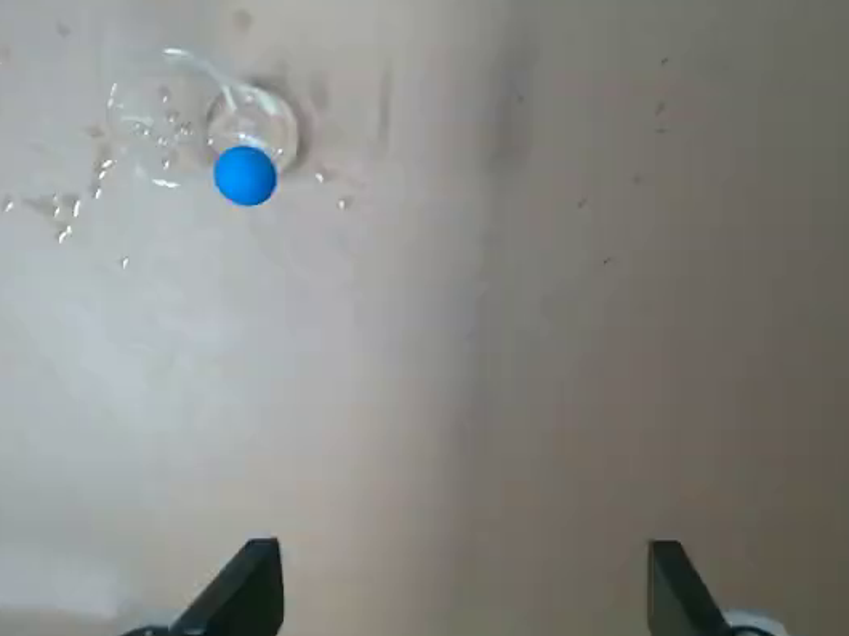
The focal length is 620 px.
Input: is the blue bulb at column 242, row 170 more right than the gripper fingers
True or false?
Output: False.
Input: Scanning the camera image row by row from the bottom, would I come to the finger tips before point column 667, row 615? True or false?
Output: False.
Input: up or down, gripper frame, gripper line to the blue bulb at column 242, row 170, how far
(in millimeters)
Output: 121 mm up.
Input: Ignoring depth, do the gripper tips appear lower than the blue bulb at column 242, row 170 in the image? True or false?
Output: True.
